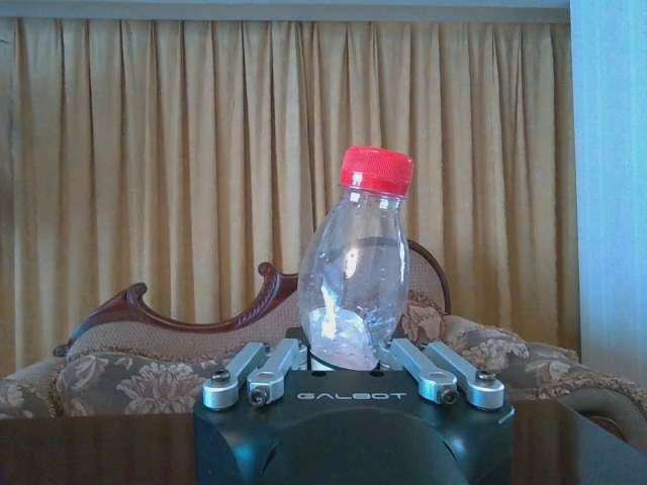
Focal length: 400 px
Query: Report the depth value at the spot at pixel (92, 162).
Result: Estimated at 2.22 meters.
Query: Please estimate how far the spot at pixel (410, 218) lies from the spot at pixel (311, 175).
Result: I'd say 0.63 meters.
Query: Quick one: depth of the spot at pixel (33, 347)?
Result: It's roughly 2.18 meters from the lens.
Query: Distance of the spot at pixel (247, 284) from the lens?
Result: The depth is 2.26 meters.
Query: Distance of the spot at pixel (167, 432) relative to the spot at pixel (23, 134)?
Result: It comes to 2.38 meters.
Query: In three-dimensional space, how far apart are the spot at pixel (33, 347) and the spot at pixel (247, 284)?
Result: Estimated: 1.23 meters.
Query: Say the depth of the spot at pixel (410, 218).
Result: Around 2.32 meters.
